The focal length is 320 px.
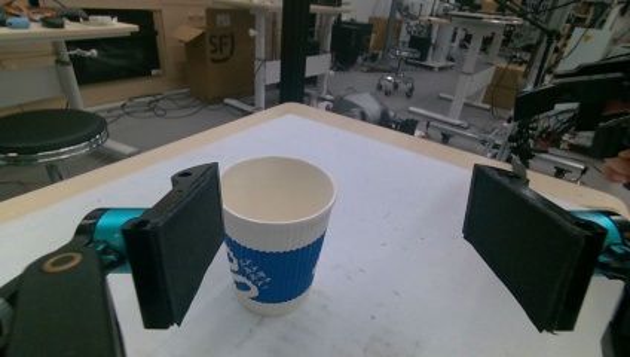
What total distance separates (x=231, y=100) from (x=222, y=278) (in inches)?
94.84

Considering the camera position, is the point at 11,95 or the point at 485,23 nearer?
the point at 485,23

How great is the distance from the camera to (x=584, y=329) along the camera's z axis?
239mm

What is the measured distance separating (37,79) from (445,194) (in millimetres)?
1843

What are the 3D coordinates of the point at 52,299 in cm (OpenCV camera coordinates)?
(-4.3, 2.0, 5.3)

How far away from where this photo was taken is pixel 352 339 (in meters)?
0.216

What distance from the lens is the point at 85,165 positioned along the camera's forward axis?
5.139 ft

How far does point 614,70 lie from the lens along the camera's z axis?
26.7 centimetres

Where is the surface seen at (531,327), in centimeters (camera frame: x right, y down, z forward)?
(15.9, 11.1, 23.6)

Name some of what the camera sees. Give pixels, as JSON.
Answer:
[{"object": "blue band", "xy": [277, 269]}]

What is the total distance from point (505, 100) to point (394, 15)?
2484mm

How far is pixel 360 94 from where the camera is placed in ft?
6.620

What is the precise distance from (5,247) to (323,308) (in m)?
0.261

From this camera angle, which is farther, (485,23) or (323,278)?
(485,23)

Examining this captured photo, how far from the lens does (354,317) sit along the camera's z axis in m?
0.231

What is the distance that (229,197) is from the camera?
0.711 feet

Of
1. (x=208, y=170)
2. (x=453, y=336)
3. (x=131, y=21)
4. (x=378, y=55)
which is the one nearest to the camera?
(x=208, y=170)

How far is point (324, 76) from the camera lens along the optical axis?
2820 millimetres
